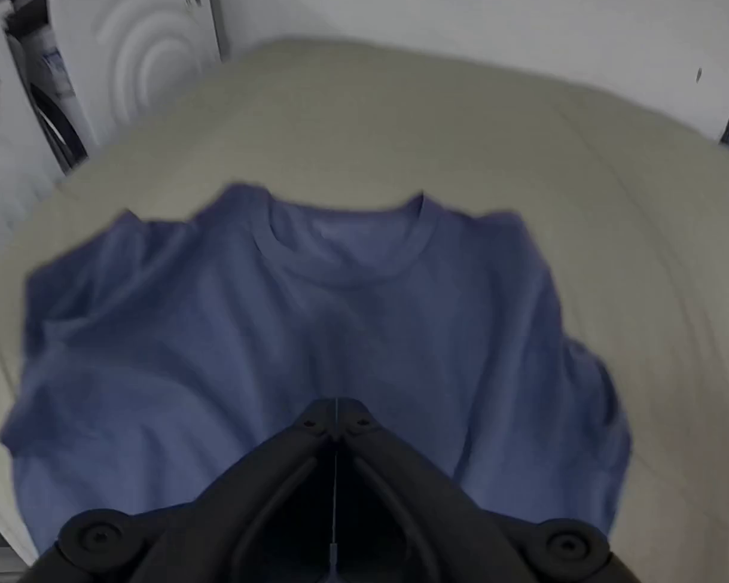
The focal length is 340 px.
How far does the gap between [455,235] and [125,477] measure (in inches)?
12.95

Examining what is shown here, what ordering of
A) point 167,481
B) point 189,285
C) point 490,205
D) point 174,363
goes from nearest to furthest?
point 167,481 < point 174,363 < point 189,285 < point 490,205

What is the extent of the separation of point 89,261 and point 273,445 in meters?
0.312

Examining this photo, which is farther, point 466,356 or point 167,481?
point 466,356

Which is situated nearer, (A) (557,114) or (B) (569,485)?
(B) (569,485)

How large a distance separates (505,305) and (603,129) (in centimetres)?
52.6

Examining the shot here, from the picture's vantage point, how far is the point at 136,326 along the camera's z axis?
0.223 m

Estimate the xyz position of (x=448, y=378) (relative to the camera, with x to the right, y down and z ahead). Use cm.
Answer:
(5.8, 6.0, 22.4)

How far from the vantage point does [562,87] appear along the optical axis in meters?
0.644

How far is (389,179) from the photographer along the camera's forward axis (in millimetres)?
355

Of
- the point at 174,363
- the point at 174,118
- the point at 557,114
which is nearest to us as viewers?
the point at 174,363

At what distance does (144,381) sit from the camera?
0.201m

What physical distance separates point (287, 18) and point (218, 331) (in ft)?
3.469

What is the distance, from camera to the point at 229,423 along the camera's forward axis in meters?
0.199

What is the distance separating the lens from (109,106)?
1.668ft

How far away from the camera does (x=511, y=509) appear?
6.71 inches

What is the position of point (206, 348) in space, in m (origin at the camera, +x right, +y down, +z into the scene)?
(-0.116, 0.044, 0.231)

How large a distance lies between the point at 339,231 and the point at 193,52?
856 millimetres

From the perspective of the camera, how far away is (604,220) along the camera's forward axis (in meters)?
0.329

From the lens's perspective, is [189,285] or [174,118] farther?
[174,118]

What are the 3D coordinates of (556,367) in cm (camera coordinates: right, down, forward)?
(13.1, 5.4, 20.7)

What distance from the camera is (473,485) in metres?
0.181

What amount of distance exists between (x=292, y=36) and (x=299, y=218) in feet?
3.060
